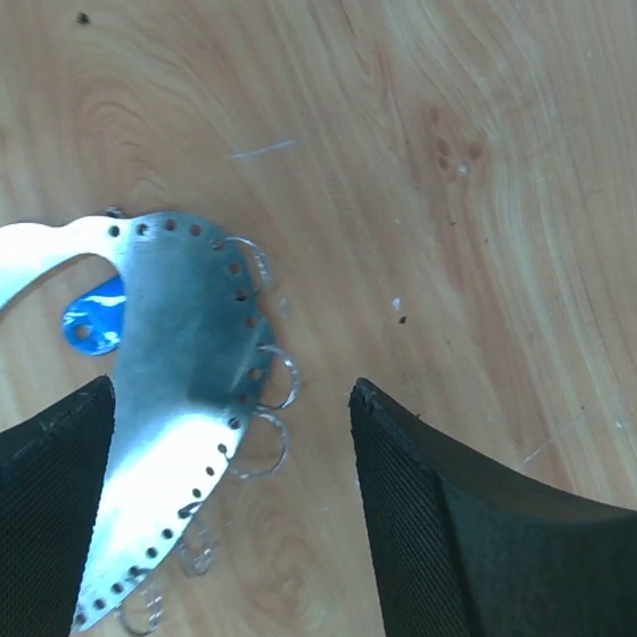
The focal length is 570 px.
Starting from the centre of the picture, which direction leads toward the metal plate at (190, 365), left or right?
left
If the blue key at (92, 315) were knocked straight sideways toward the closer of the photo's left and right edges, which edge would it head for, right or left?
left
Which half of the photo should I crop off to keep the part of the metal plate at (190, 365), left or right?
right
